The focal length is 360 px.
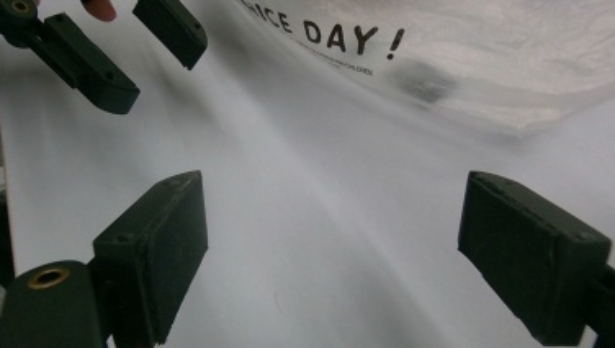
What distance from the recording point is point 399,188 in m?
0.17

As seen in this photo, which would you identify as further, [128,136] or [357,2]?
[128,136]

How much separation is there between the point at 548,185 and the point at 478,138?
38mm

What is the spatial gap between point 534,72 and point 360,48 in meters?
0.08

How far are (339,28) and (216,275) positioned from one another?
0.13 m

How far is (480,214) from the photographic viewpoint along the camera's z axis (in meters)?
0.09

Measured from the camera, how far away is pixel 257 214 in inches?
6.55

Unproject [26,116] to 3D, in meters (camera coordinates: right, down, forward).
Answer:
(-0.183, -0.037, 0.234)

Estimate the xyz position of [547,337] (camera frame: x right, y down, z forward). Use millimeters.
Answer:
(46, 31, 66)

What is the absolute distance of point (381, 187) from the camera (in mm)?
167

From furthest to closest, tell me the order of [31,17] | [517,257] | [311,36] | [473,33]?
[311,36] > [473,33] > [31,17] > [517,257]

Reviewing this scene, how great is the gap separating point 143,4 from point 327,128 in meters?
0.11

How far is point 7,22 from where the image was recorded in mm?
135

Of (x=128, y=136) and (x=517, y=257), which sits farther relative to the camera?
(x=128, y=136)

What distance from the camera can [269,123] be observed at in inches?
7.97

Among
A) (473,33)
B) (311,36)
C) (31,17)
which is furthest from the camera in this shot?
(311,36)

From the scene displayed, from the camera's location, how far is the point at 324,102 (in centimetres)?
20.7

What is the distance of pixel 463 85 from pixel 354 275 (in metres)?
0.10

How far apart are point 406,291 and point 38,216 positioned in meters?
0.18

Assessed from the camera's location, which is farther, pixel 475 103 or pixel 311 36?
pixel 311 36

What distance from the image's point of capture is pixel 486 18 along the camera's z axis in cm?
15.6

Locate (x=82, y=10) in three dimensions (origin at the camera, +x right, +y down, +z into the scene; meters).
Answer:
(-0.191, -0.139, 0.306)

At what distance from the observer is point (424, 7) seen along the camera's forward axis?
161 millimetres
